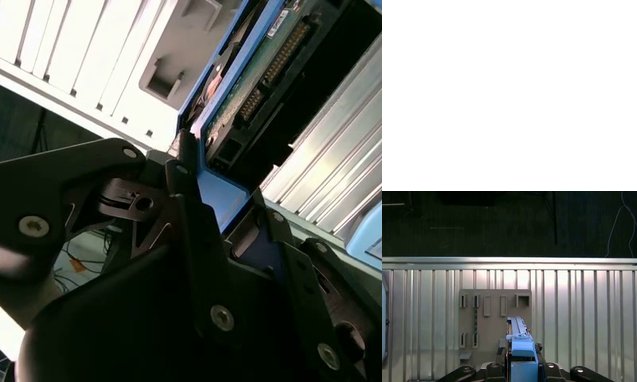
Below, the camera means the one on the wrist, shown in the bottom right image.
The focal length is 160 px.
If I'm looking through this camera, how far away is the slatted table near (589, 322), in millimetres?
Approx. 464 millimetres
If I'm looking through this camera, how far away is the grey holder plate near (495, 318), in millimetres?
Approx. 446 millimetres
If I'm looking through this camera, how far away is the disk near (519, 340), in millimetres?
Approx. 138 millimetres
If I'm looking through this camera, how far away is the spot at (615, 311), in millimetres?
Approx. 468 millimetres
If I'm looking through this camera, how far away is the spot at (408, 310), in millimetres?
Approx. 448 millimetres
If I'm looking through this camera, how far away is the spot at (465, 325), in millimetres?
Approx. 444 millimetres
